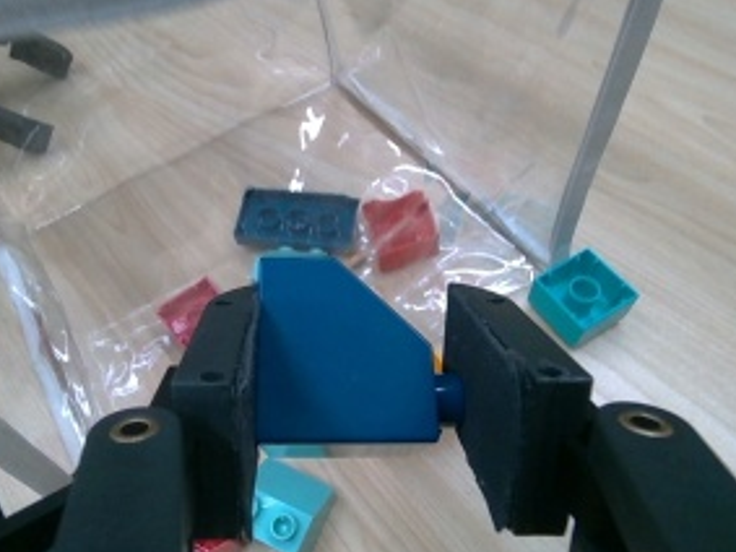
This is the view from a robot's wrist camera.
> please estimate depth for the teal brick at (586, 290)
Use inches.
Approximately 10.5 inches.
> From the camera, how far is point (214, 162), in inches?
13.7 inches, roughly.
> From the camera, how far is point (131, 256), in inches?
Estimated at 12.3 inches.
